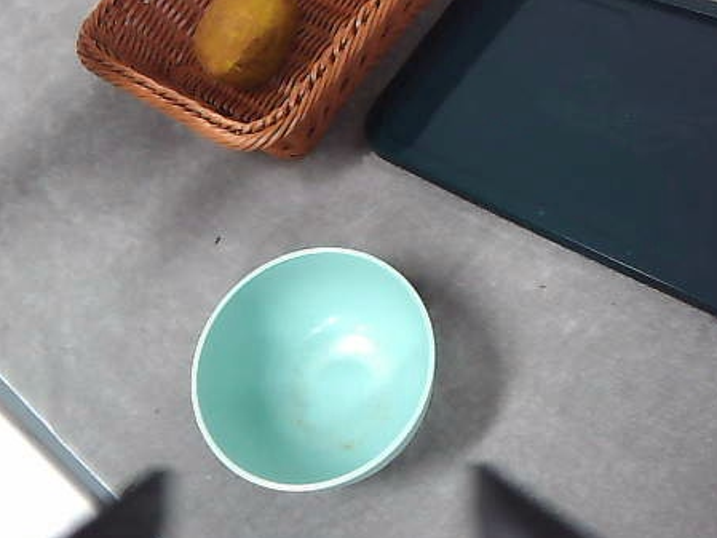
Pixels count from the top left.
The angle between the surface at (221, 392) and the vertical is 22°.
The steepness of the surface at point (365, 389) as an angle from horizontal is 4°.
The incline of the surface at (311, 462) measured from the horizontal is 56°.
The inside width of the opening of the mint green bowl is 11.1 centimeters.
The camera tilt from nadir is 31°.
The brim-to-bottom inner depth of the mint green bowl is 5.6 centimeters.
